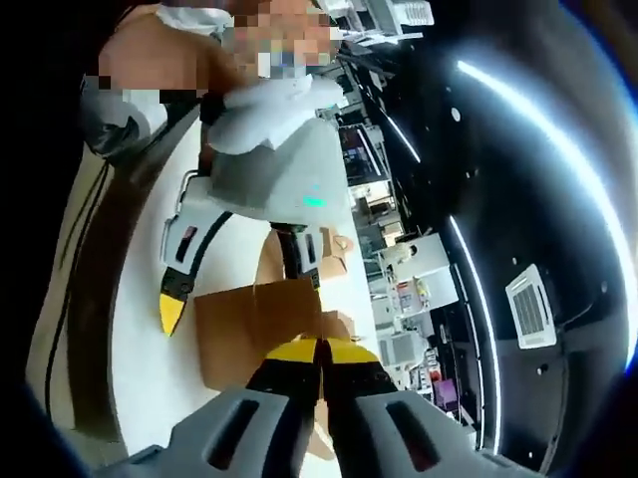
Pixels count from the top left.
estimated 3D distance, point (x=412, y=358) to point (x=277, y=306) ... 278.6cm
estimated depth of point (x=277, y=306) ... 14.8cm
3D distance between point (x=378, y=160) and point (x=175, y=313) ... 74.1cm
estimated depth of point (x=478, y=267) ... 297.4cm
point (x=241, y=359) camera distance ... 14.3cm
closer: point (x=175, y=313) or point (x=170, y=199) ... point (x=175, y=313)
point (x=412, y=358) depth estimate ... 219.7cm
